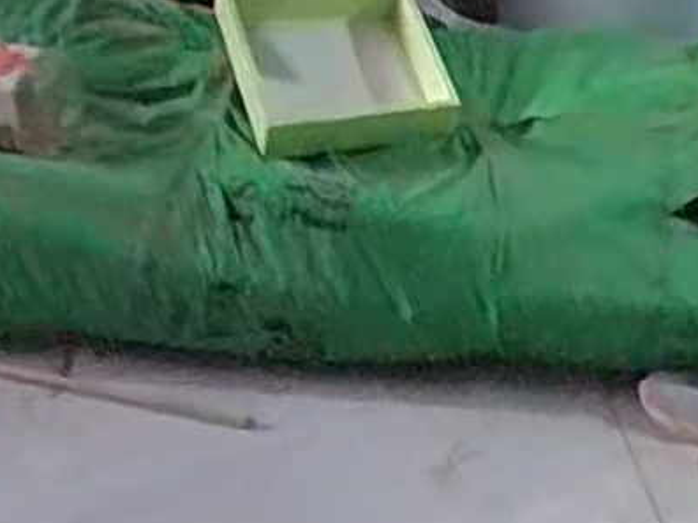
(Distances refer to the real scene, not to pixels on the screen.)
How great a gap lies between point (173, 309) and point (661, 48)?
27.45 inches

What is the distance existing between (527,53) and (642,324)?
41.6 cm

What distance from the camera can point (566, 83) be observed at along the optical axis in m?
1.53

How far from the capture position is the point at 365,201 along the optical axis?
131.6cm

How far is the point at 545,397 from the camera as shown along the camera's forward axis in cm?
142.2

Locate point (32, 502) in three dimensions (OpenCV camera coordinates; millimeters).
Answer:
(-302, 231, 1255)

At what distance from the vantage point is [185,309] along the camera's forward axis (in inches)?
55.12

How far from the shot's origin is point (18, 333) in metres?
1.44

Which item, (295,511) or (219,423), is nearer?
(295,511)

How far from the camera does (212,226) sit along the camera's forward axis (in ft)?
4.47

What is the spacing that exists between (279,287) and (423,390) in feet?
0.64

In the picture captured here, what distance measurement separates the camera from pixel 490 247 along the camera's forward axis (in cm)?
133.0

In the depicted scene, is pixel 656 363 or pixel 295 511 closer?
pixel 295 511

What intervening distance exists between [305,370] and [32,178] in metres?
0.35

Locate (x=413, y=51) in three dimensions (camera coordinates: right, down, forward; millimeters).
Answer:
(78, -252, 1575)

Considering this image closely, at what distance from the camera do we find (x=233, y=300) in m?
1.39

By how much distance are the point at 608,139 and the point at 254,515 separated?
0.59 m

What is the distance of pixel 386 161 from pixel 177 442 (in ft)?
1.29

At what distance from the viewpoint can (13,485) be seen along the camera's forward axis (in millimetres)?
1275

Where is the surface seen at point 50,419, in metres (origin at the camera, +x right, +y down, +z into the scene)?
(-0.307, 0.164, 1.355)
